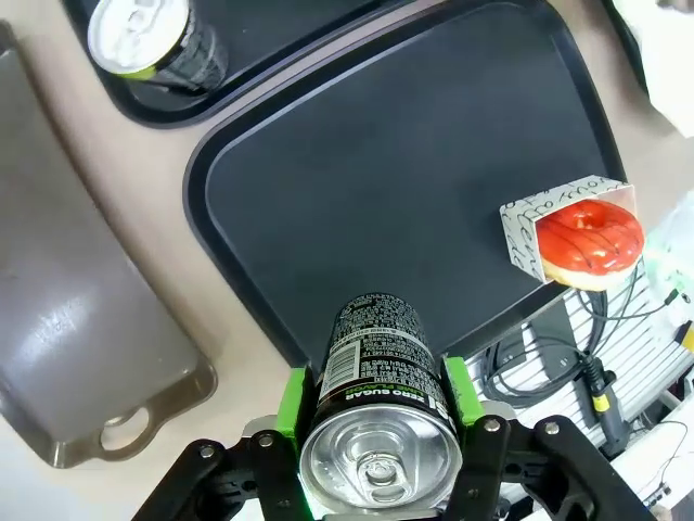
Operator: camera to pixel (472,427) distance pls
I need it in meters. Roughly is fine.
Robot: Approximately 0.10m.
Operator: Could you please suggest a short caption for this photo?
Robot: Robot gripper at work over trays
Operator: camera to the can at (380,380) distance pls
I need it in meters. Roughly is fine.
Robot: 0.12m.
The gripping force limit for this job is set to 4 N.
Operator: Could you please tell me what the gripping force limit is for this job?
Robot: 4 N
Operator: How much distance lies between pixel (116,167) and the can at (380,380), point to point? I need it in meters. Roughly is fine.
Robot: 0.26m
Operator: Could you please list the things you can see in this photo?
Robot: I can see two drink cans, black trays, a grey metal pan, a red-glazed donut in a patterned box, black cables and a gripper with green fingertips.
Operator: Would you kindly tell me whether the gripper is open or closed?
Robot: It is partly open, with its jaws closed around a can.
